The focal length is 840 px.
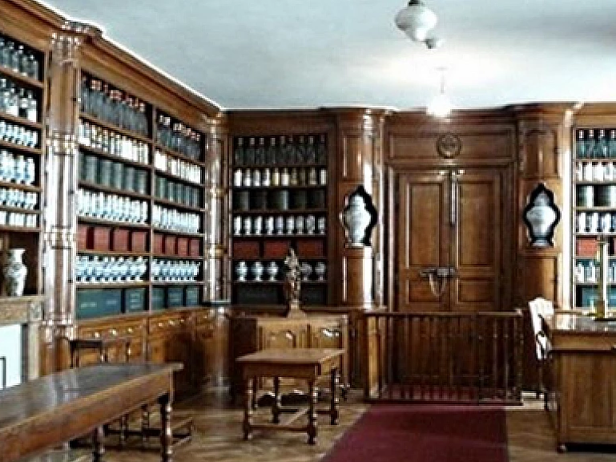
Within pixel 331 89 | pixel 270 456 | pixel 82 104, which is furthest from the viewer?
pixel 331 89

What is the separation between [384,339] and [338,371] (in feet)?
3.91

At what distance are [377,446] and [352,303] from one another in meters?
2.86

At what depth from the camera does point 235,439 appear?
237 inches

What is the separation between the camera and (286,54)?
21.7 ft

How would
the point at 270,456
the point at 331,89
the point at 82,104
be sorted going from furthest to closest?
the point at 331,89 → the point at 82,104 → the point at 270,456

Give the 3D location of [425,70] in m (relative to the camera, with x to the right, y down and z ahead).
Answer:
(0.99, -1.34, 7.09)

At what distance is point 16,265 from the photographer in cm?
548

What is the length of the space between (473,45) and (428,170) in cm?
277

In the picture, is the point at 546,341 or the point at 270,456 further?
the point at 546,341

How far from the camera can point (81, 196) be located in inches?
252

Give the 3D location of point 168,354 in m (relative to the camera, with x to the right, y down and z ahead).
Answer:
(-1.26, 1.12, 7.64)

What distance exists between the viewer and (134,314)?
7.05 m

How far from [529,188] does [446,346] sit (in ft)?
5.93

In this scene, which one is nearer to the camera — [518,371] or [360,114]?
[518,371]

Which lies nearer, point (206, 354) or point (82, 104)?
point (82, 104)

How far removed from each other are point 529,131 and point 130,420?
15.9 ft

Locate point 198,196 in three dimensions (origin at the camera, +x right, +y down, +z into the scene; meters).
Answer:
(-1.14, -0.36, 8.84)

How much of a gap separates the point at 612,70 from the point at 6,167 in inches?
192

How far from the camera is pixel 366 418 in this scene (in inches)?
272

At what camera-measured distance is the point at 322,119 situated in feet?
29.2

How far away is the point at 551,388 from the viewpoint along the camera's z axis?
6.59 meters

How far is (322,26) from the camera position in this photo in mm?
5827
